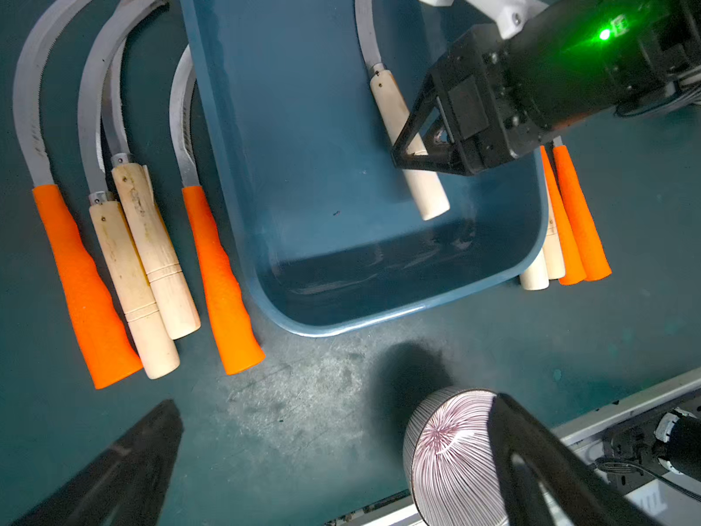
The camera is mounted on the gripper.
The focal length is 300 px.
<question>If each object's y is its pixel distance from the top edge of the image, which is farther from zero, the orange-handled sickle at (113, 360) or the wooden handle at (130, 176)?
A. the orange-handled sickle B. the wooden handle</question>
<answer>A. the orange-handled sickle</answer>
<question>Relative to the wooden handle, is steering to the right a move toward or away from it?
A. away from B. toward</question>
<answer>A. away from</answer>
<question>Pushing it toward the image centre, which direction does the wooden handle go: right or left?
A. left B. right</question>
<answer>B. right</answer>
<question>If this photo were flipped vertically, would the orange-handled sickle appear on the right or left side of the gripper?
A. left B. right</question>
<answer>A. left</answer>
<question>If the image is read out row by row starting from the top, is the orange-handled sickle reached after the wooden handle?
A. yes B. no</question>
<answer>A. yes</answer>
